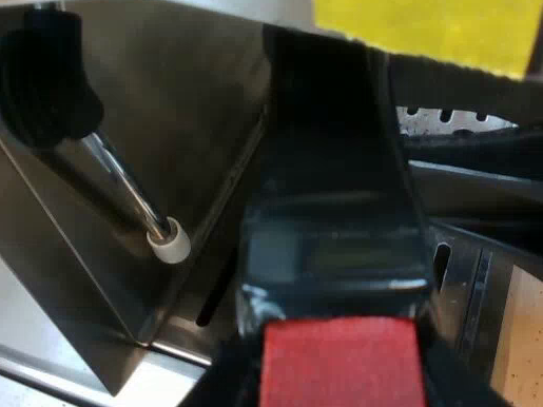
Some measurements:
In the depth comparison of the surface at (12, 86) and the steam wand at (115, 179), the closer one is the surface at (12, 86).
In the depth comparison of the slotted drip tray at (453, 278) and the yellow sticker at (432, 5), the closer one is the yellow sticker.
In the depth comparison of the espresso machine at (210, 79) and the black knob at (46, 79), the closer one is the black knob.
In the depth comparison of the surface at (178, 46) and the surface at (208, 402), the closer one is the surface at (208, 402).
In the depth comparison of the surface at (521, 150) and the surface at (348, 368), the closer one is the surface at (348, 368).
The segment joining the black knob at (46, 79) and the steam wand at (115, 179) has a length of 0.050 meters.
